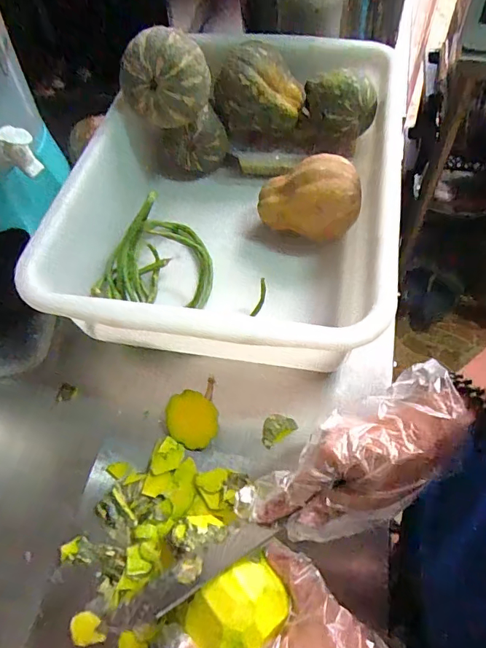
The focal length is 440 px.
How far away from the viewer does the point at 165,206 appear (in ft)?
2.022

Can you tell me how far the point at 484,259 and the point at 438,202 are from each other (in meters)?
0.232

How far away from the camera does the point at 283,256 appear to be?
58.5cm

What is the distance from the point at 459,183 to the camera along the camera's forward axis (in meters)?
1.330

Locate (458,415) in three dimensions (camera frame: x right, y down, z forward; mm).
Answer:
(151, 64, 307)

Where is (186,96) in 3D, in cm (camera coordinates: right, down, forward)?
(-6.6, -27.0, 52.0)

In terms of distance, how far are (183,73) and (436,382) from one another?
430mm

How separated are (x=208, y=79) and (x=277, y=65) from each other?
0.104 m

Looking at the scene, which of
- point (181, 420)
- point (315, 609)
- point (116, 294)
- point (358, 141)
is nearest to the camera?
point (315, 609)

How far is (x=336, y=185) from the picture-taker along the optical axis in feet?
1.679

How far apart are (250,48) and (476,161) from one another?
976 mm

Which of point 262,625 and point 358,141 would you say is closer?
point 262,625

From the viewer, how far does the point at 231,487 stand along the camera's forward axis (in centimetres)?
42.5

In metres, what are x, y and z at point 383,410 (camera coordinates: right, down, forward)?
(0.108, 0.066, 0.337)

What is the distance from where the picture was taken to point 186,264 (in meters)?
0.587

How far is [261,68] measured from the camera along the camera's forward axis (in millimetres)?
560

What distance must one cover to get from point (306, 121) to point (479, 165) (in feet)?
3.049

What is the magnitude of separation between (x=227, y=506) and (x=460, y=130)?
118.3 cm

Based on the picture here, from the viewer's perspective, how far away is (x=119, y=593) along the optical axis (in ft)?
1.269

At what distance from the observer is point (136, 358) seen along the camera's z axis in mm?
509

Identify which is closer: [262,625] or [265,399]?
[262,625]

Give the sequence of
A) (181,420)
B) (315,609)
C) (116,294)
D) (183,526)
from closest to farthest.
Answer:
1. (315,609)
2. (183,526)
3. (181,420)
4. (116,294)

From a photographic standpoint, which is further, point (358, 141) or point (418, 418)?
point (358, 141)
